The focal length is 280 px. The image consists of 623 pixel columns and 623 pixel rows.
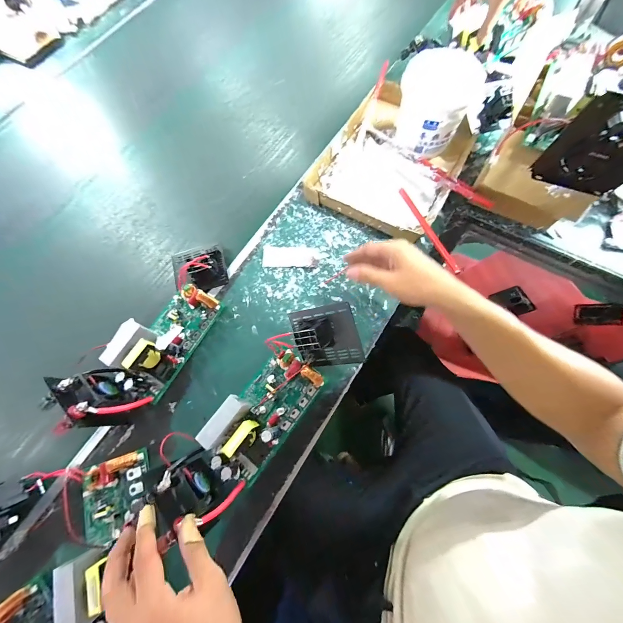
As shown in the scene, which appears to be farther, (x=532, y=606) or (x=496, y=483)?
(x=496, y=483)

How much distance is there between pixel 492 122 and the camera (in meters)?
0.527

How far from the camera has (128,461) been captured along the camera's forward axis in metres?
0.384

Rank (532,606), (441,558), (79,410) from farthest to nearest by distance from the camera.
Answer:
(79,410) > (441,558) > (532,606)

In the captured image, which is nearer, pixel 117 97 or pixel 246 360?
pixel 246 360

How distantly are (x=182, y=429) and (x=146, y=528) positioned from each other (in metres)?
0.165

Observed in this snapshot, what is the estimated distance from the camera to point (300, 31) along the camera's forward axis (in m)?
1.040

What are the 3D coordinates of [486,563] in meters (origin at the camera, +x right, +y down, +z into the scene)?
(0.172, 0.249, 0.272)

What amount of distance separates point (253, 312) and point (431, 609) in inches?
16.53

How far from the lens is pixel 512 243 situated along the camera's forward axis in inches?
19.61

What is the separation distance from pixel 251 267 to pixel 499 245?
463mm

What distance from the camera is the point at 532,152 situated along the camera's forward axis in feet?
1.200

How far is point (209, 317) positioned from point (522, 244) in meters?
0.558

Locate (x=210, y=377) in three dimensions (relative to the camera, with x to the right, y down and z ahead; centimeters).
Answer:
(-16.0, 10.4, 43.6)

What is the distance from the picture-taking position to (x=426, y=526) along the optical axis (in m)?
0.380

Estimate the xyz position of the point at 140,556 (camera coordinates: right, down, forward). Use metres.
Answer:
(-0.149, 0.214, 0.241)

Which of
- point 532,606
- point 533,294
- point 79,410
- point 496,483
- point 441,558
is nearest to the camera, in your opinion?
point 532,606

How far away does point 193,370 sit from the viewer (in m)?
0.442

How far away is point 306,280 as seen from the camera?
1.571 ft

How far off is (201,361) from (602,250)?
2.259 ft

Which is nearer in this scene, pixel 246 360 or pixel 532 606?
pixel 532 606

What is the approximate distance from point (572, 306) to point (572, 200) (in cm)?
60.3

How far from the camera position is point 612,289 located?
466 millimetres
